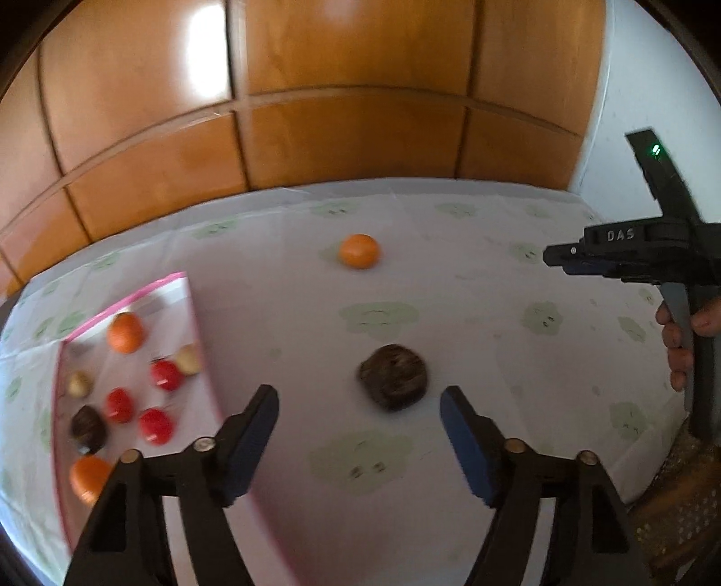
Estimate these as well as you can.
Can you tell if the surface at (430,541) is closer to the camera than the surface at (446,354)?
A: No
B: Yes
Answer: B
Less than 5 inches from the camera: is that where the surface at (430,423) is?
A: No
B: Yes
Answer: A
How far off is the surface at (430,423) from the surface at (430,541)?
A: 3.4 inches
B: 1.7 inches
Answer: A
